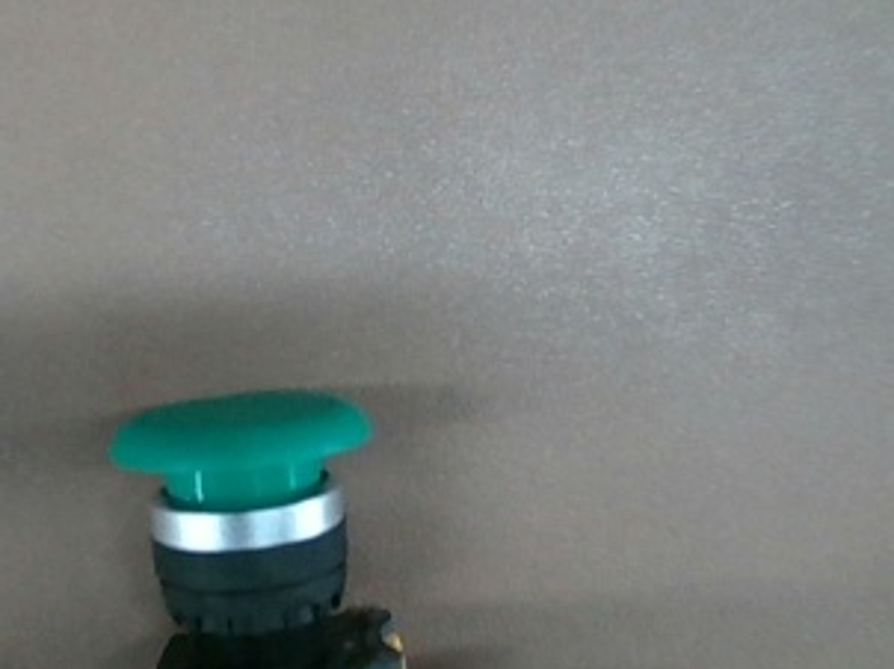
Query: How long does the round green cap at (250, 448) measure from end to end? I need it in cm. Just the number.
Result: 4
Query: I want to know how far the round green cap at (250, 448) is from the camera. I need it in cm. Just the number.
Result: 17
